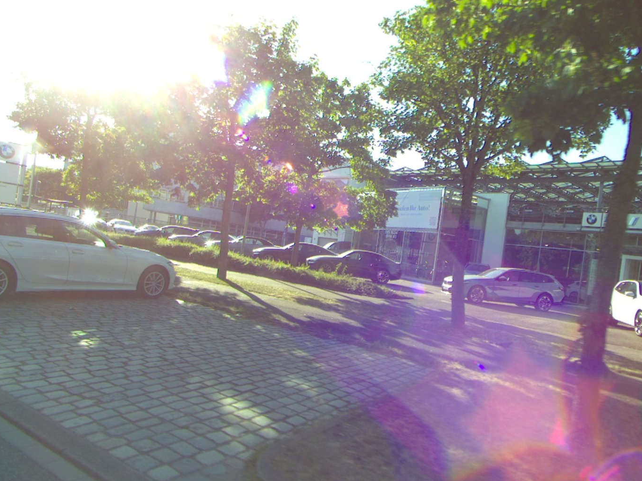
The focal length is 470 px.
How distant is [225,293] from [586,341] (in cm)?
906

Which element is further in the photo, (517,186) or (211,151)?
(517,186)

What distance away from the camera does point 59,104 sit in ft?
63.6

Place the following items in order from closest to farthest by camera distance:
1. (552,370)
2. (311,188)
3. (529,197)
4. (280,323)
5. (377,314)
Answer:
(552,370) < (280,323) < (377,314) < (311,188) < (529,197)

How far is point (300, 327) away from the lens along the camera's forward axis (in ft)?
27.7

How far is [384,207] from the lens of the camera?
16.8 m

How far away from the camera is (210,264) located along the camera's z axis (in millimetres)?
20082

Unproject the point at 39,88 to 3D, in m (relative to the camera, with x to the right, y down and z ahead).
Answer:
(-10.90, -5.69, 19.33)

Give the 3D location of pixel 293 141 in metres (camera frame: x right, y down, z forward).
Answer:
(-0.77, -2.74, 13.68)

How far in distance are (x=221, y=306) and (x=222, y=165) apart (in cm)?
592

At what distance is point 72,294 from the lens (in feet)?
30.4

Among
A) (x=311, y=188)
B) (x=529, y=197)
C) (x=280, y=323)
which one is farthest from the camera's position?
(x=529, y=197)

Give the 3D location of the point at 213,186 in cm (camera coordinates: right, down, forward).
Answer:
(-320, -157, 1442)

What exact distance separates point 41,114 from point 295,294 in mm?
11870

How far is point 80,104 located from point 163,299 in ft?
47.2

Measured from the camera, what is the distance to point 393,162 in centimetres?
1128

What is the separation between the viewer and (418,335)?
29.2ft

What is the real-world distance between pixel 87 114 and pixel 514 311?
1796 cm

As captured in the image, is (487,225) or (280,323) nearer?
(280,323)

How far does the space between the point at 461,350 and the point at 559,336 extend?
4877 mm

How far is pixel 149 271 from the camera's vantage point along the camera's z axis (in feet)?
31.6

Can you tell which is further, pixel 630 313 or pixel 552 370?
pixel 630 313

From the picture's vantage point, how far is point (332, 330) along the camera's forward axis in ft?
27.7
